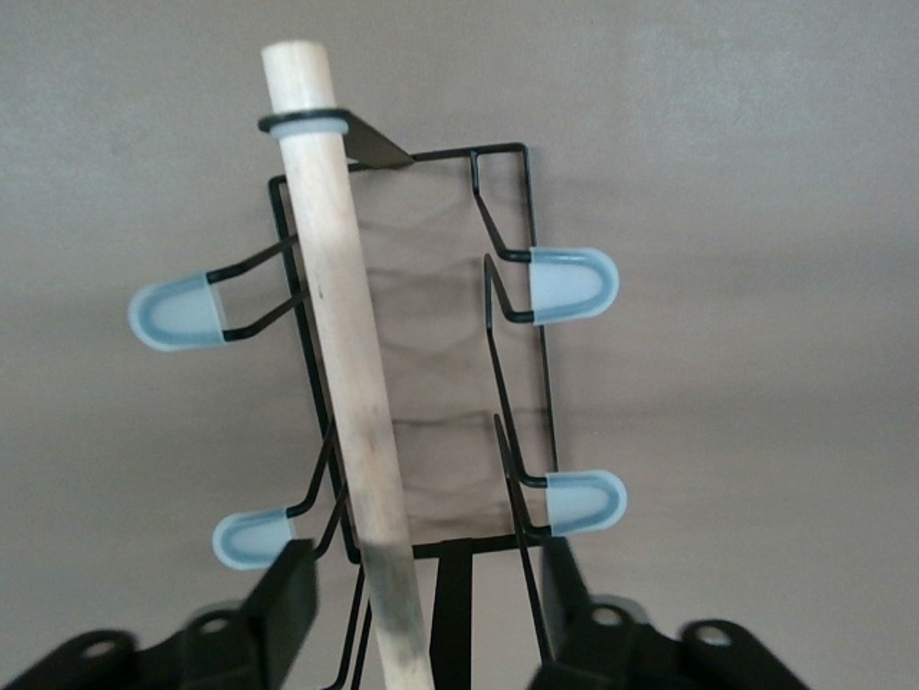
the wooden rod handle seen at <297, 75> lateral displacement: 0.02m left
